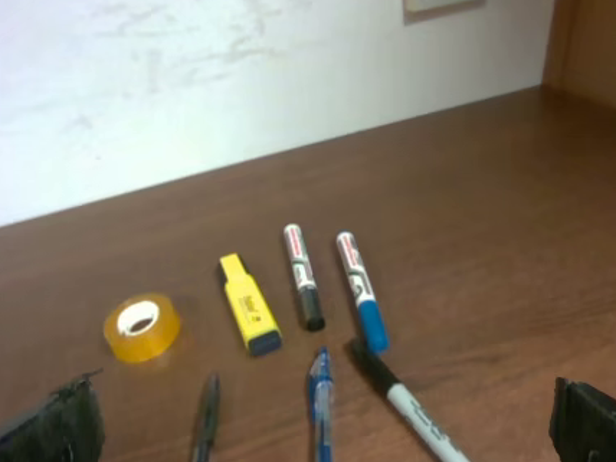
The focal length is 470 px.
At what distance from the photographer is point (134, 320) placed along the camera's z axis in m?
0.368

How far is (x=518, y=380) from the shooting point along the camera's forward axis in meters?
0.283

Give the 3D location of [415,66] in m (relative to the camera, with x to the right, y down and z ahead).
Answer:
(0.148, -0.225, 0.633)

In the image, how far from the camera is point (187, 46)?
21.30 inches

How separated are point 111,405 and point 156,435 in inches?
1.87

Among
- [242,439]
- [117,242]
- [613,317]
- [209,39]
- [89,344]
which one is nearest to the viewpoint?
[242,439]

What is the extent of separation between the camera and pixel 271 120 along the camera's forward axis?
0.614 m

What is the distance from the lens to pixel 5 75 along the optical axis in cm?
50.5

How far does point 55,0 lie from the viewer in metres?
0.484

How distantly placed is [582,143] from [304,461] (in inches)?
18.78

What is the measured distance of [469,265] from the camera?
38.0 cm

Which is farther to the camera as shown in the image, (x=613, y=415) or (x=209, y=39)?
(x=209, y=39)

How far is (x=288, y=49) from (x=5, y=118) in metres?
0.328

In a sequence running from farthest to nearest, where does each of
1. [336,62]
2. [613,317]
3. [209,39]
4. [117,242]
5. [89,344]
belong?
[336,62], [209,39], [117,242], [89,344], [613,317]

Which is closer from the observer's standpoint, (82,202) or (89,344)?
(89,344)

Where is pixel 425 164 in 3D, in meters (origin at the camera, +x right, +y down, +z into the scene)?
(0.138, -0.078, 0.543)

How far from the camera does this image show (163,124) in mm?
578

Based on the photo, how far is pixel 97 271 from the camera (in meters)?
0.464

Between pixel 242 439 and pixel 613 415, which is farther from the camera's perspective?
pixel 242 439

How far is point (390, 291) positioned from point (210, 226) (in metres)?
0.220

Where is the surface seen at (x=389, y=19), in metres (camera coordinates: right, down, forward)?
(0.104, -0.269, 0.589)

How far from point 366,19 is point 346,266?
0.357 m

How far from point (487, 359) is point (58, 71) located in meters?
0.514
